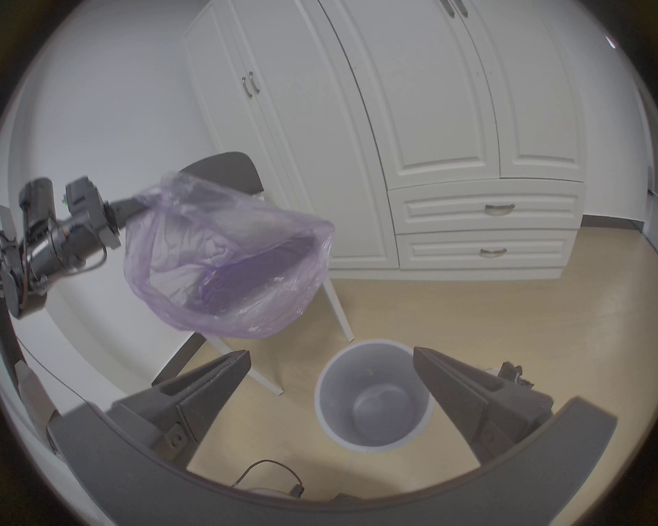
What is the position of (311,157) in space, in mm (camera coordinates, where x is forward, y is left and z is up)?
(640, 70, 419)

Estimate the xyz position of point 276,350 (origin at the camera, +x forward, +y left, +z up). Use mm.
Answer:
(724, 234, -388)

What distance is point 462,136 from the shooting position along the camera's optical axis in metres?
0.390

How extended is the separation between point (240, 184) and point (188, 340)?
91.1cm

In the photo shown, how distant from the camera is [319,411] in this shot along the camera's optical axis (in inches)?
10.82

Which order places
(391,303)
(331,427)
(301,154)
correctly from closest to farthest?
1. (331,427)
2. (301,154)
3. (391,303)

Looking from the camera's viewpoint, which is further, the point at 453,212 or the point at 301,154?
the point at 301,154

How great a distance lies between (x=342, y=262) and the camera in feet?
3.003

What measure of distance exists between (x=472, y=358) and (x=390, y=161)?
704 mm

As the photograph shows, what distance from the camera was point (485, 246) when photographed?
54.8 cm

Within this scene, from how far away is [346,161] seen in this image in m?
0.598

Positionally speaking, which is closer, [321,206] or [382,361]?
[382,361]

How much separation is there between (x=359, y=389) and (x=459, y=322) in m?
0.434

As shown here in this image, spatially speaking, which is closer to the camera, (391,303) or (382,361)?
(382,361)

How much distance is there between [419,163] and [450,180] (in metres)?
0.117

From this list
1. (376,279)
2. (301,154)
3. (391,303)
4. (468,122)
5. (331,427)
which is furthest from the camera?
(376,279)

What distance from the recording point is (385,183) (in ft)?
1.948

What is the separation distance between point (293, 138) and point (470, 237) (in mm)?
789

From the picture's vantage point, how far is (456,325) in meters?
0.544

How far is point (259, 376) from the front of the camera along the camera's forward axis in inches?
18.76

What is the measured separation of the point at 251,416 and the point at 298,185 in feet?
3.114

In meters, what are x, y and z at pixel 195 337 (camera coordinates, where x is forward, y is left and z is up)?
(0.852, 0.791, -0.439)

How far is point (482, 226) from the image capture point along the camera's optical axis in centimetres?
51.2
